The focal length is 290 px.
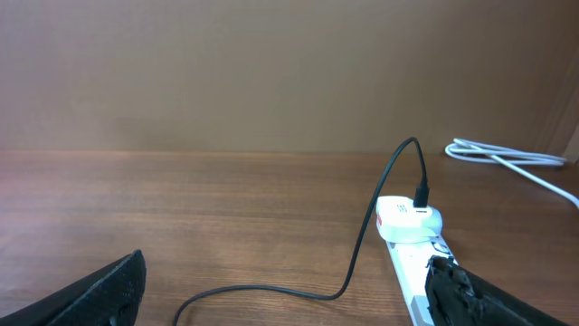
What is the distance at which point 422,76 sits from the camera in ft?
1.849

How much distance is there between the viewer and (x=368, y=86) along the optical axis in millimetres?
577

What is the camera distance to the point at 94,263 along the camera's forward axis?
1.144 feet

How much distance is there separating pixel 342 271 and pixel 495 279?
0.551ft

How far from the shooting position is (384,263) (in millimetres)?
346

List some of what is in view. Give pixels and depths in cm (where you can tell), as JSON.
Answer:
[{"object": "cable", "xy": [354, 256]}, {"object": "socket", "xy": [409, 222], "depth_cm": 33.1}]

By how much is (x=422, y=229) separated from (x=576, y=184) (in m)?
0.395

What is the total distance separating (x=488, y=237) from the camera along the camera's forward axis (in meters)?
0.384

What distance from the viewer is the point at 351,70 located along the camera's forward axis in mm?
565

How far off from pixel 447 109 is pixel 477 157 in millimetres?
119

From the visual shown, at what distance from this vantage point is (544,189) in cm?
49.2

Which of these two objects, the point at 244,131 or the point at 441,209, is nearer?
the point at 441,209

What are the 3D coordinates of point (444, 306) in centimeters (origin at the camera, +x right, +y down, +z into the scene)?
(4.6, 4.2, 8.5)

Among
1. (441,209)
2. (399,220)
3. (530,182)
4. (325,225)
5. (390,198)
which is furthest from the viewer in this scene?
(530,182)

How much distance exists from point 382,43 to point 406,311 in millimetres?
449

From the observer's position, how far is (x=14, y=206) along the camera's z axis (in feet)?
1.509

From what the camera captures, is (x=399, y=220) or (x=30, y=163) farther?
(x=30, y=163)

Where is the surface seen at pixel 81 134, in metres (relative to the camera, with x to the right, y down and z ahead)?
(-0.459, -0.062, 0.652)
